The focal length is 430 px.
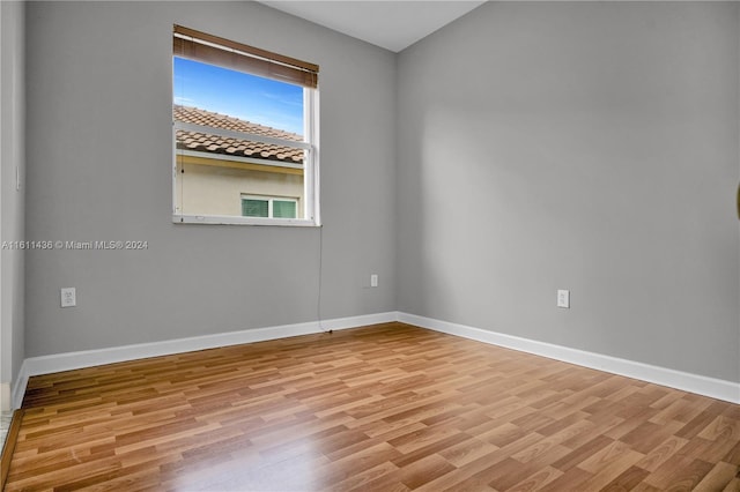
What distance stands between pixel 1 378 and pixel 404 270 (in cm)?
289

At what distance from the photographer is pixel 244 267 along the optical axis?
10.4 ft

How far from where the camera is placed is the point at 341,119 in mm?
3689

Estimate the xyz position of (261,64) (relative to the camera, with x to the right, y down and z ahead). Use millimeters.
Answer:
(-826, -1391, 3281)

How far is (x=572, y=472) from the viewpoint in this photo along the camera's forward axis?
1409mm

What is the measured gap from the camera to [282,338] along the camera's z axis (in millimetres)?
3297

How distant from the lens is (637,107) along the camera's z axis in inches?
93.6

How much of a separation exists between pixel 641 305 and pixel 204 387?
2.40 m

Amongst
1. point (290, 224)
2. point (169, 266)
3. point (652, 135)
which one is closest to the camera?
point (652, 135)

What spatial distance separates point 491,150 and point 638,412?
6.43ft

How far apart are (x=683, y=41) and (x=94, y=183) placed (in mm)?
3364

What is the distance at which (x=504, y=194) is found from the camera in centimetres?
311

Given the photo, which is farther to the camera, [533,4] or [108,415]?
[533,4]

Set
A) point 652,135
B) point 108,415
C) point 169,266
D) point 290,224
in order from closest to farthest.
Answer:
point 108,415 < point 652,135 < point 169,266 < point 290,224

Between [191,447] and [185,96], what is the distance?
2.35m

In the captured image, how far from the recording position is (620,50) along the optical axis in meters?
2.45

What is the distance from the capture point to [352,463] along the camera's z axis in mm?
1455

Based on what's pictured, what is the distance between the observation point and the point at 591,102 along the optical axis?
2594 mm

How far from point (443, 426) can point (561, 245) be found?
156cm

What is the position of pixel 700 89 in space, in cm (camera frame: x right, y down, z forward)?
(165, -79, 215)

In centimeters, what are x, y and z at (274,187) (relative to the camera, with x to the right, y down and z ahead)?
(-76, -46, 341)

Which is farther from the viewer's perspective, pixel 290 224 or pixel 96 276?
pixel 290 224

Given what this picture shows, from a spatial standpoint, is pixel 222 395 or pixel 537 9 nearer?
pixel 222 395
